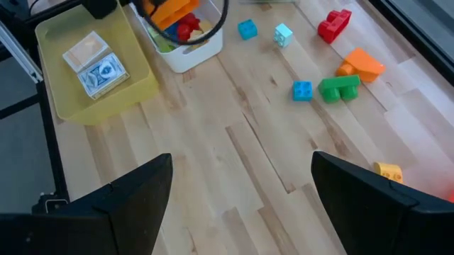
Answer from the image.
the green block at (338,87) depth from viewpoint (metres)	0.408
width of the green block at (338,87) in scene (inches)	1.5
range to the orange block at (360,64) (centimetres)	41.5
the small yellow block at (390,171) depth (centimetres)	36.2
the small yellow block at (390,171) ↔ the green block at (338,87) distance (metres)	0.160
